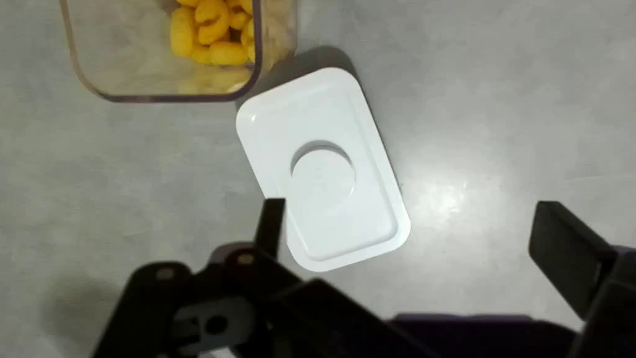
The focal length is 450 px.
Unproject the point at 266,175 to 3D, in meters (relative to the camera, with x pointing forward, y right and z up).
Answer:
(0.389, -0.044, 0.003)

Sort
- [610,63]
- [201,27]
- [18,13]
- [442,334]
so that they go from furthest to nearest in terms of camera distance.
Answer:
[18,13] > [610,63] > [201,27] > [442,334]

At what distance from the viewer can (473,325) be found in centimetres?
9.5

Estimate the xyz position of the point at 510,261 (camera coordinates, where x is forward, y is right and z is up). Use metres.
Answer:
(0.411, 0.176, -0.075)

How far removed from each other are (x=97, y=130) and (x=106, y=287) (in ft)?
0.548

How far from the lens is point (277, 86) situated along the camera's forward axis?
379mm

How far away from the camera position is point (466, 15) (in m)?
0.348

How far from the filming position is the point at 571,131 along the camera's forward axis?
368 mm

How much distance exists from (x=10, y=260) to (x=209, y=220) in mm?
222

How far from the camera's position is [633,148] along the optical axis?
1.201 feet

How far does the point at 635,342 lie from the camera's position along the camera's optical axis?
3.14 inches

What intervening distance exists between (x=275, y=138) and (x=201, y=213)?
4.50 inches

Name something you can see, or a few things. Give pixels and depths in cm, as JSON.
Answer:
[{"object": "round button", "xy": [322, 177], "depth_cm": 38.5}]

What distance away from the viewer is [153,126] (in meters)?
0.409

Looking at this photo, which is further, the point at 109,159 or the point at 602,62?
the point at 109,159

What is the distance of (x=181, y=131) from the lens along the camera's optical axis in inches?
16.03

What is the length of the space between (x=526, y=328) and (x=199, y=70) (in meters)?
0.277

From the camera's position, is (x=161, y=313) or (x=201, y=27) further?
(x=201, y=27)
